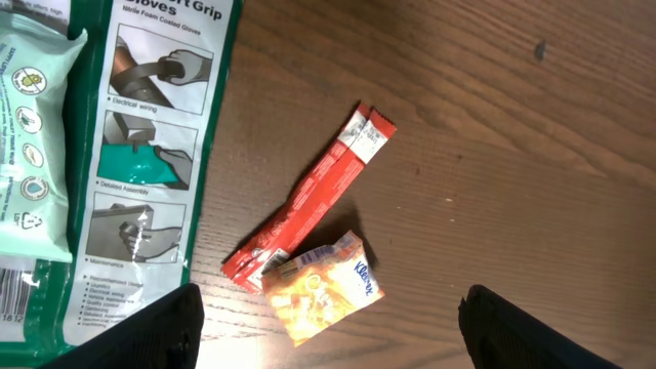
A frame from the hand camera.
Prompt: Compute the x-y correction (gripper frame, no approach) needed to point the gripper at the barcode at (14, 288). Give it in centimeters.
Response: left: 18.1 cm, down: 6.5 cm

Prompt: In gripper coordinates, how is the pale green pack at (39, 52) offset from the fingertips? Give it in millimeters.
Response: left: 137 mm, up: 60 mm, forward: 96 mm

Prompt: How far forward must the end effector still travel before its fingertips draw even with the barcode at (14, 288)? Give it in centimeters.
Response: 7.3 cm

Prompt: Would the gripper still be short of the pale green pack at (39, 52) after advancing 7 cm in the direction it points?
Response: yes

